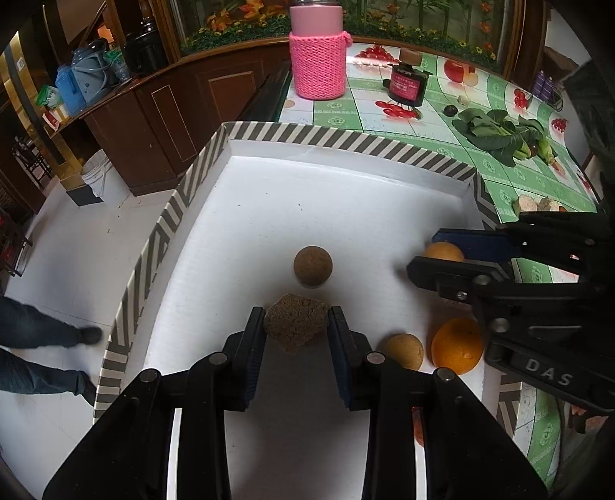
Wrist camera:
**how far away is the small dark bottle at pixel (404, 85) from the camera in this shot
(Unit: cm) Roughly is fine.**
26 centimeters or so.

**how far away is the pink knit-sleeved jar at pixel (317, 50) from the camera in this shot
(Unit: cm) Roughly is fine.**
22 centimeters or so.

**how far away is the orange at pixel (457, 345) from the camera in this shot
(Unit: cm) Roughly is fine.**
9 centimeters or so.

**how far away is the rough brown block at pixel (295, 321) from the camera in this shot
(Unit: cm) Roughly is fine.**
11 centimeters or so.

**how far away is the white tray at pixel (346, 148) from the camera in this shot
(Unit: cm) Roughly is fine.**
17 centimeters or so.

